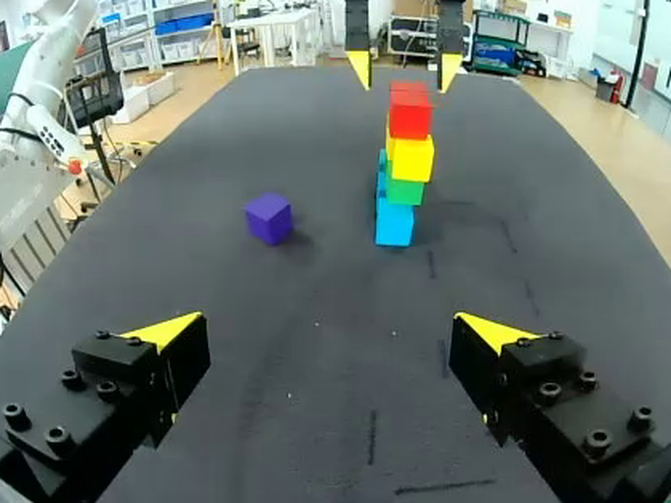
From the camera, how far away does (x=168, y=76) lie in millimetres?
2858

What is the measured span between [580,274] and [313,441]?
10.43 inches

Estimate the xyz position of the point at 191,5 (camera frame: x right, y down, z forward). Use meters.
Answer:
(-2.007, -3.229, 3.370)

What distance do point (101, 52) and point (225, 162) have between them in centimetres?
179.5

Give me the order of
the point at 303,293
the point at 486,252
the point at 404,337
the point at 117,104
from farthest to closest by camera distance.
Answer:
the point at 117,104
the point at 486,252
the point at 303,293
the point at 404,337

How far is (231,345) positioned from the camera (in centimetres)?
22.7

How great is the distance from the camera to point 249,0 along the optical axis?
1977 mm

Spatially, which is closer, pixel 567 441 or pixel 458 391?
pixel 567 441

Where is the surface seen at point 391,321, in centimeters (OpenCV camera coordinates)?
(4.0, 5.1, 24.0)

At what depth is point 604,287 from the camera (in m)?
0.241

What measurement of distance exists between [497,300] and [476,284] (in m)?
0.023

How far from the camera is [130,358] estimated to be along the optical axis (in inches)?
2.51

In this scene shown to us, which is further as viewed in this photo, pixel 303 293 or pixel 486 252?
pixel 486 252

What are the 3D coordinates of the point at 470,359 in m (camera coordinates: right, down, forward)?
(0.039, 0.033, 0.092)

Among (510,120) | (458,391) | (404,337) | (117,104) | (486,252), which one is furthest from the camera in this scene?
(117,104)

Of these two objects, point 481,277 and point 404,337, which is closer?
point 404,337

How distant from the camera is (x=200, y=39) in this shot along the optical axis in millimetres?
3673

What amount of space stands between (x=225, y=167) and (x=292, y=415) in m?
0.310

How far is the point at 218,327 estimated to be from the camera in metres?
0.237

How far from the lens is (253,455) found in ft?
0.561

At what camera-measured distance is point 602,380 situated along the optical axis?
0.181 metres

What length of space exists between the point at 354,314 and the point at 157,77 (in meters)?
3.671

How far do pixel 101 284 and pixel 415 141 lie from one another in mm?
304
